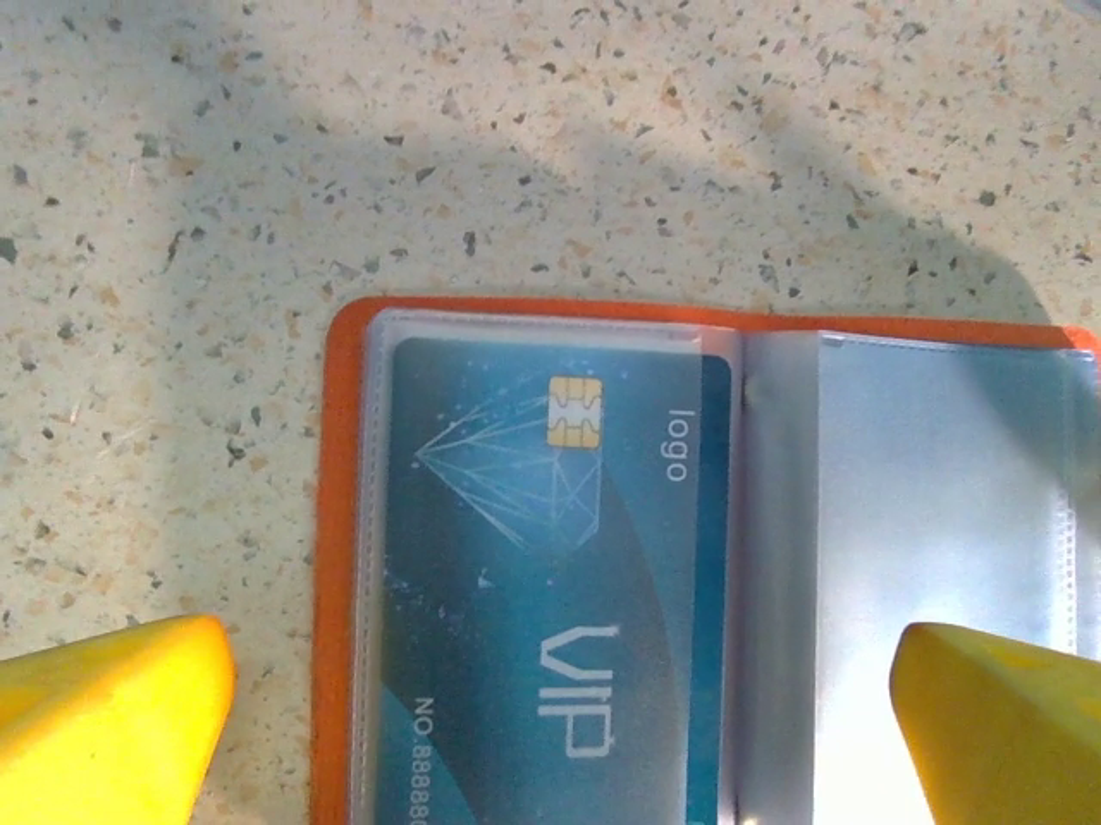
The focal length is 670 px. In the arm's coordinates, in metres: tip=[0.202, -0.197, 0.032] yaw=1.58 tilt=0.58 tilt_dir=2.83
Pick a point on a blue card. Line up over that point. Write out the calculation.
Blue card: pixel (551, 568)
Going straight down, the gripper lands at: (545, 636)
Error right in the picture ≈ 0.001 m
Error up in the picture ≈ 0.011 m
Picture right, in the arm's axes = (cos(yaw), sin(yaw)) = (cos(1.58), sin(1.58)) = (-0.009, 1.000)
Picture up, in the arm's axes = (-sin(yaw), cos(yaw)) = (-1.000, -0.009)
Move = error right * picture right + error up * picture up = 0.001 * (-0.009, 1.000) + 0.011 * (-1.000, -0.009) = (-0.011, 0.001) m
Goal = tip + move = (0.202, -0.197) + (-0.011, 0.001) = (0.191, -0.196) m
Distance to move = sqrt((-0.011)^2 + 0.001^2) = 0.011 m
Lined up before moving (within 0.02 m)? 0.011 < 0.02, so yes
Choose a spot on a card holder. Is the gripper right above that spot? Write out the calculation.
Card holder: pixel (327, 568)
Going straight down, the gripper lands at: (545, 636)
Error right in the picture ≈ -0.035 m
Error up in the picture ≈ 0.010 m
Picture right, in the arm's axes = (cos(yaw), sin(yaw)) = (cos(1.58), sin(1.58)) = (-0.009, 1.000)
Picture up, in the arm's axes = (-sin(yaw), cos(yaw)) = (-1.000, -0.009)
Move = error right * picture right + error up * picture up = -0.035 * (-0.009, 1.000) + 0.010 * (-1.000, -0.009) = (-0.010, -0.035) m
Goal = tip + move = (0.202, -0.197) + (-0.010, -0.035) = (0.192, -0.232) m
Distance to move = sqrt((-0.010)^2 + (-0.035)^2) = 0.036 m
Lined up (within 0.02 m)? 0.036 >= 0.02, so no
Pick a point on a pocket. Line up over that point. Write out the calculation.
Pocket: pixel (938, 499)
Going straight down, the gripper lands at: (545, 636)
Error right in the picture ≈ 0.069 m
Error up in the picture ≈ 0.020 m
Picture right, in the arm's axes = (cos(yaw), sin(yaw)) = (cos(1.58), sin(1.58)) = (-0.009, 1.000)
Picture up, in the arm's axes = (-sin(yaw), cos(yaw)) = (-1.000, -0.009)
Move = error right * picture right + error up * picture up = 0.069 * (-0.009, 1.000) + 0.020 * (-1.000, -0.009) = (-0.021, 0.069) m
Goal = tip + move = (0.202, -0.197) + (-0.021, 0.069) = (0.181, -0.128) m
Distance to move = sqrt((-0.021)^2 + 0.069^2) = 0.072 m
Lined up before moving (within 0.02 m)? 0.072 >= 0.02, so no
